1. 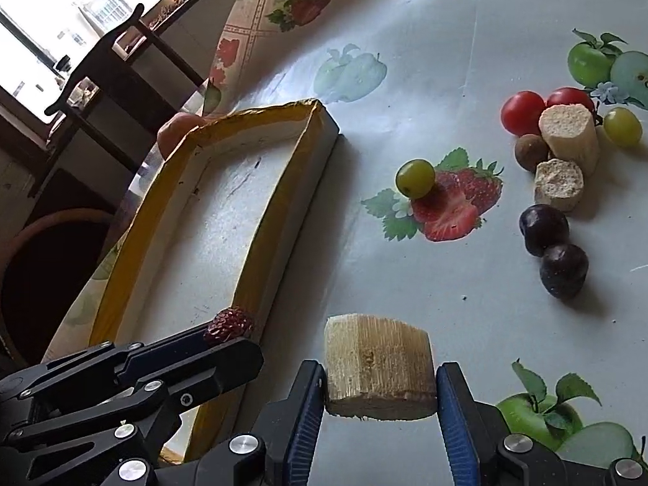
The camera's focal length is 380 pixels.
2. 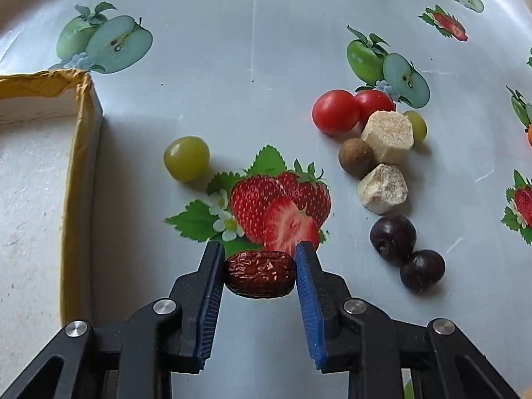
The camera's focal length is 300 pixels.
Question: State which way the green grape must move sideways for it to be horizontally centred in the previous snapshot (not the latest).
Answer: Left

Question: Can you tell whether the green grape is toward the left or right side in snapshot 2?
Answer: Left

